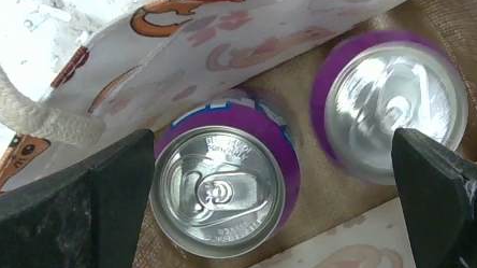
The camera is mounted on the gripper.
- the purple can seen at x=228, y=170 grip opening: 6.1cm
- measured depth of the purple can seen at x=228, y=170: 16.5cm
